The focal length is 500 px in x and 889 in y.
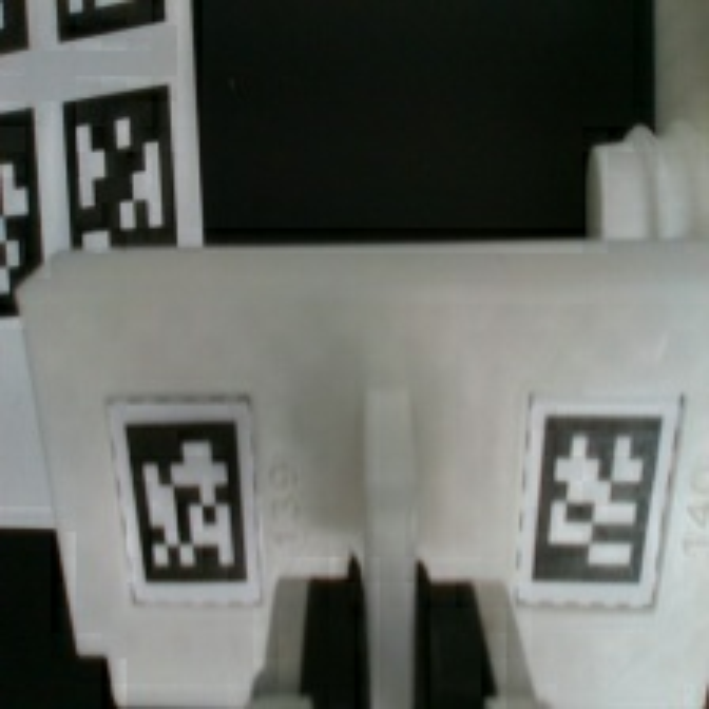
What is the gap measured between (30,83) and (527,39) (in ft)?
0.639

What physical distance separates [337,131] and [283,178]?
0.023 meters

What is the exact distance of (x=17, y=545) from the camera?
0.737 ft

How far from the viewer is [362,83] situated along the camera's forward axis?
17.8 centimetres

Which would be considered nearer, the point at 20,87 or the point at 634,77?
the point at 634,77

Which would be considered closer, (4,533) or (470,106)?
(470,106)

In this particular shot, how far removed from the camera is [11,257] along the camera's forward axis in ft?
0.699

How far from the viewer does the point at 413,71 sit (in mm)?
174

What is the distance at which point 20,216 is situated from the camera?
21.1cm

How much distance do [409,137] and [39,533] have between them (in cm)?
18.7

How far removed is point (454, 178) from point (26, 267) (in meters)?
0.178

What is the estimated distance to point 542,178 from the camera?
0.168 meters

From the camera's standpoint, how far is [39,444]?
217mm

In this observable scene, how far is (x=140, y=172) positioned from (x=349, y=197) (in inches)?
3.33

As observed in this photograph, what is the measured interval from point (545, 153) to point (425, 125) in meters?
0.040

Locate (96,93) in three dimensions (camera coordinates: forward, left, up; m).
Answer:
(0.200, 0.105, 0.057)

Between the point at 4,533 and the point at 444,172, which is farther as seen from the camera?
the point at 4,533

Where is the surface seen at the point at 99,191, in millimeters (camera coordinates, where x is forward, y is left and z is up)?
(202, 105, 36)

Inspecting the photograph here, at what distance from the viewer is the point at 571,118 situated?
0.165 m

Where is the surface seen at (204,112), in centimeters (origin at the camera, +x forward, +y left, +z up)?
(19.1, 5.9, 5.1)

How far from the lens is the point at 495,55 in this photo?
169mm
